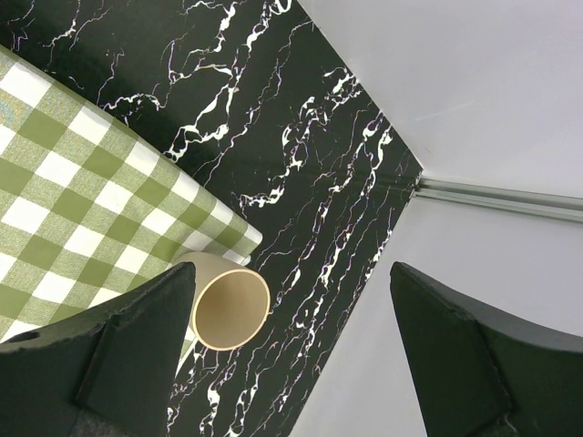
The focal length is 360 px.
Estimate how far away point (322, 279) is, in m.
0.541
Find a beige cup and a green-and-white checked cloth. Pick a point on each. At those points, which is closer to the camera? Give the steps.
Beige cup: at (231, 293), depth ≈ 37.5 cm
Green-and-white checked cloth: at (97, 213), depth ≈ 32.7 cm
Compare the depths: 32.7 < 37.5
Closer: green-and-white checked cloth
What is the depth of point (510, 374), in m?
0.067
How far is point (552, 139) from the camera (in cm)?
41.6
